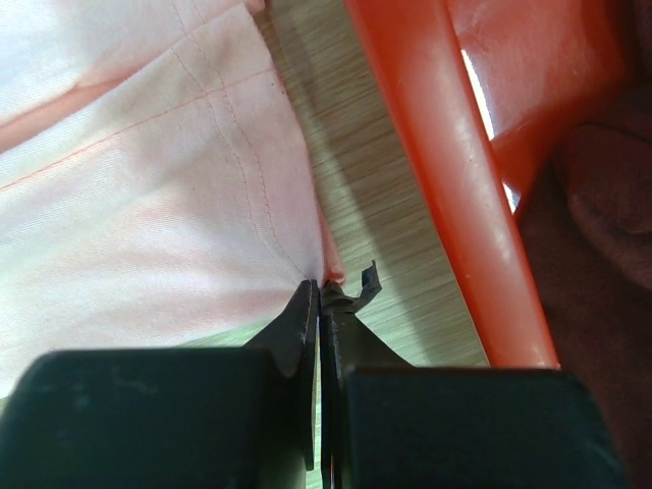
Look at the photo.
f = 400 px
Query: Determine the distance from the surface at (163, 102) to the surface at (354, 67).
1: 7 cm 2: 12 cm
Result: 1
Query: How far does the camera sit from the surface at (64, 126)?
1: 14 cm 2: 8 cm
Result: 1
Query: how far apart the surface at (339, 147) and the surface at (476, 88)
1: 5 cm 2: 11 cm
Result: 1
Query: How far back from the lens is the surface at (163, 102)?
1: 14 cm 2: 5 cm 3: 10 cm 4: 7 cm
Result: 1
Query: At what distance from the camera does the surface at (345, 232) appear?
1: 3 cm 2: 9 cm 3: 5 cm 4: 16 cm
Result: 4
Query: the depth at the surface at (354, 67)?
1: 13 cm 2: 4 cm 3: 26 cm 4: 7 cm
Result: 1
